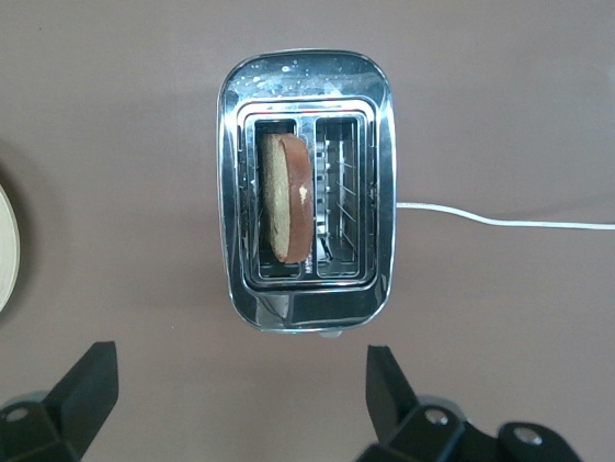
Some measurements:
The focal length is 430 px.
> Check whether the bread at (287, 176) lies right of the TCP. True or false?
true
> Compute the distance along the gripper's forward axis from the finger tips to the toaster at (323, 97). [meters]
0.21 meters
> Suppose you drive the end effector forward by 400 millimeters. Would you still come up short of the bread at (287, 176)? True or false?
false
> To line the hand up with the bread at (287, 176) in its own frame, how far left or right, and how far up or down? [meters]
right by 0.02 meters / up by 0.06 meters
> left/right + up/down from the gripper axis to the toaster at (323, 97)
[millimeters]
right by 54 millimeters / up by 123 millimeters
